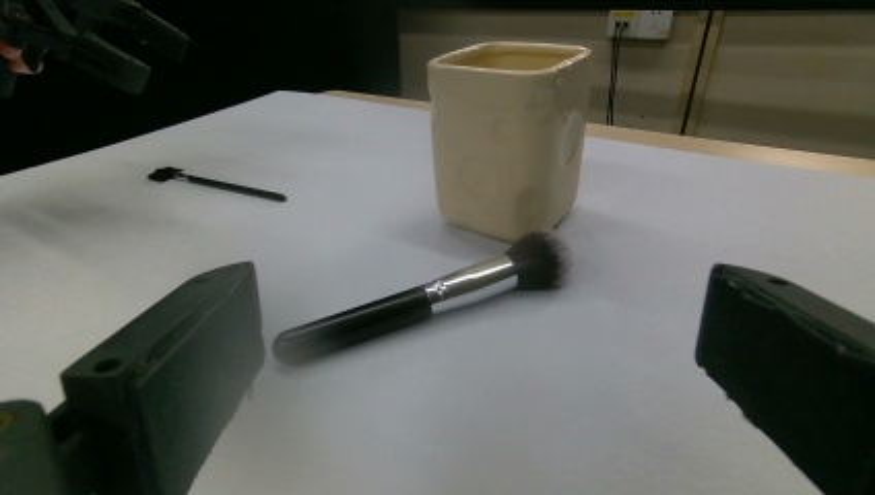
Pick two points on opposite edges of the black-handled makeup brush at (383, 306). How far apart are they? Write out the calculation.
True span ≈ 15.6 cm
Edges: (276, 338), (567, 253)
Span in the image = √((567 - 276)² + (338 - 253)²) = 303 px
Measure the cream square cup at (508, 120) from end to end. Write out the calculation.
True span ≈ 13.6 cm
Edges: (508, 42), (508, 240)
Span in the image = 240 - 42 = 198 px
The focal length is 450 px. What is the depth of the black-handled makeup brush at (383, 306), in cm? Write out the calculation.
Distance from the camera = focal length × true span / span in the image = 450 × 15.6 / 303 = 23.2 cm
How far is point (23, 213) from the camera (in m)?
0.380
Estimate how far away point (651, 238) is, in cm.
28.8
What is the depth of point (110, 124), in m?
0.814
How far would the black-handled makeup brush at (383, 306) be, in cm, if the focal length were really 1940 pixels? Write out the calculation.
Distance from the camera = focal length × true span / span in the image = 1940 × 15.6 / 303 = 99.9 cm
